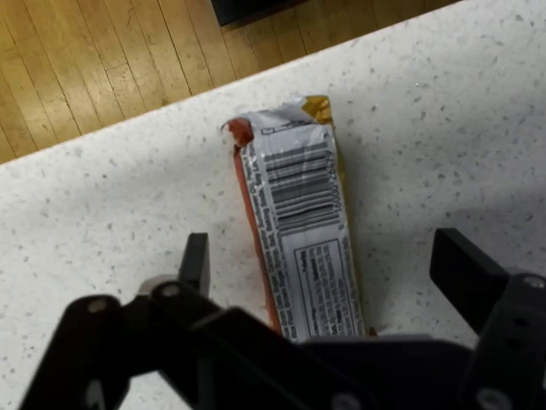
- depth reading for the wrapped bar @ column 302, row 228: 15.9 centimetres.
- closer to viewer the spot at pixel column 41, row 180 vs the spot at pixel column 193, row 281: The spot at pixel column 193, row 281.
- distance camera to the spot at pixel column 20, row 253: 17.8 centimetres.
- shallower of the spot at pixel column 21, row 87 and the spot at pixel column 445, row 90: The spot at pixel column 445, row 90.
